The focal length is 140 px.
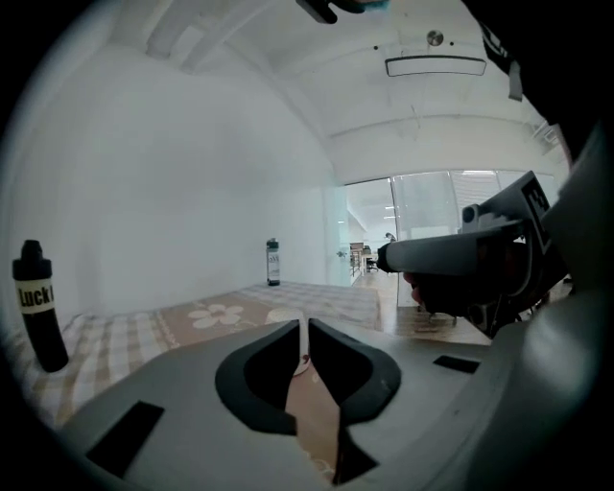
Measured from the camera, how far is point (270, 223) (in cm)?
88.4

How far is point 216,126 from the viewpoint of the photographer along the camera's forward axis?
516mm

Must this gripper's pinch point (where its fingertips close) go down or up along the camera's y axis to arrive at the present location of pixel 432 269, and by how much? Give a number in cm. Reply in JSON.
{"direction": "up", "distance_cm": 3.4}

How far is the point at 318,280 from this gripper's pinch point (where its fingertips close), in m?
1.43

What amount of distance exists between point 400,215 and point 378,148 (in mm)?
1319

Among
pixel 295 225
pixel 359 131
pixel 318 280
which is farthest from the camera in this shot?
pixel 359 131

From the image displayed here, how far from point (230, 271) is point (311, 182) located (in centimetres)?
122.0

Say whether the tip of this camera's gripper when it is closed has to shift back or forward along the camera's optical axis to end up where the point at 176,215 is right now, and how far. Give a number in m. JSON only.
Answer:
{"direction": "forward", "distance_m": 0.303}

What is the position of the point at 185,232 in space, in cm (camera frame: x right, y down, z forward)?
(-45.3, -4.5, 44.7)

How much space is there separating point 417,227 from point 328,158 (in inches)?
82.27

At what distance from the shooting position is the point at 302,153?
52.25 inches

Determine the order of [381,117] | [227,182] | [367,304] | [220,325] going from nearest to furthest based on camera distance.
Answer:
[220,325], [367,304], [227,182], [381,117]

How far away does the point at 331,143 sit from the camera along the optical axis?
236.0 centimetres

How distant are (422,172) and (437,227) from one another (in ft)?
3.55

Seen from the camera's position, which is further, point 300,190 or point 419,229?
point 419,229

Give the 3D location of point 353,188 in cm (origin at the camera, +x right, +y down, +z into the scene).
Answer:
(96.0, -115.7, 279.1)

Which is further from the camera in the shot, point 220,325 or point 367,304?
point 367,304

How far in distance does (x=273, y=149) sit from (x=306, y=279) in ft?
3.60

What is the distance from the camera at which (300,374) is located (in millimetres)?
185

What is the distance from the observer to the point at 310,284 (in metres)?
0.76

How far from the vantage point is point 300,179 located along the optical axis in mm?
1263

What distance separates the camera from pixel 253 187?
2.513 feet

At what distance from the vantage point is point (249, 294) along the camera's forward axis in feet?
1.89

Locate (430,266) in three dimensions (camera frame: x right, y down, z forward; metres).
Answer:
(0.093, 0.016, 0.089)

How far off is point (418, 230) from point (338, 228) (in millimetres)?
1685

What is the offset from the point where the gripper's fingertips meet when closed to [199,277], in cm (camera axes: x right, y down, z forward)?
(-43.4, 7.8, 37.8)

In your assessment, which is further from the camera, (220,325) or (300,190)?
(300,190)
